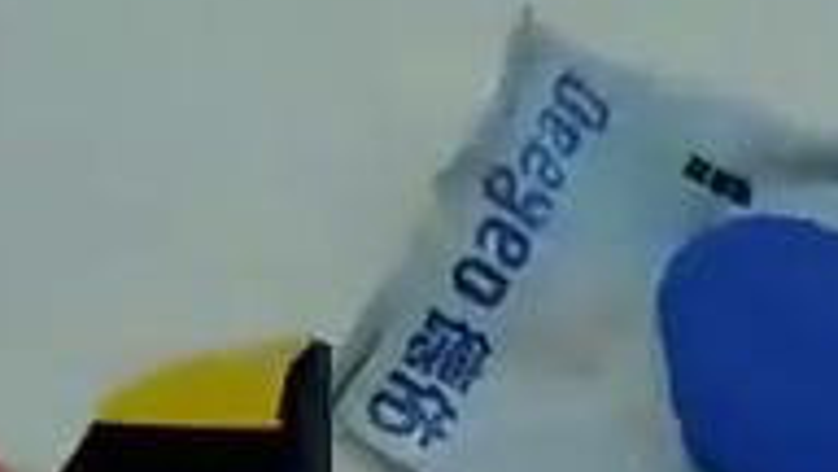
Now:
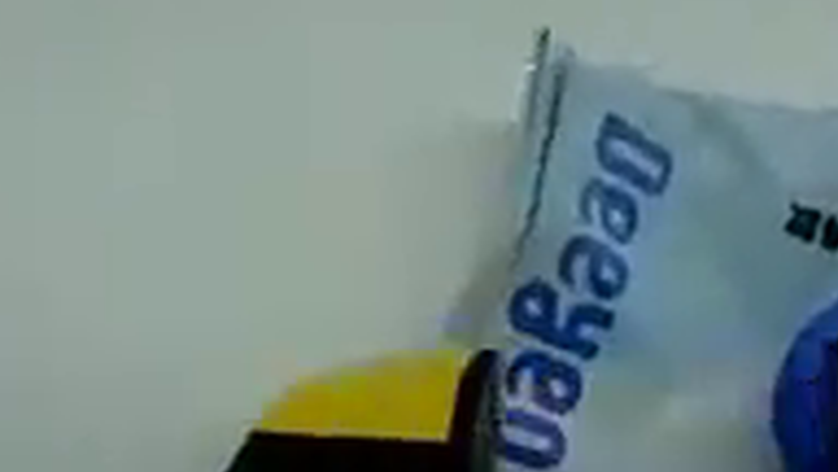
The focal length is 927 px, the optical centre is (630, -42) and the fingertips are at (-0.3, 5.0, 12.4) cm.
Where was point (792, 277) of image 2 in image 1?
[683, 207]
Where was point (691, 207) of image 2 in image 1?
[618, 144]
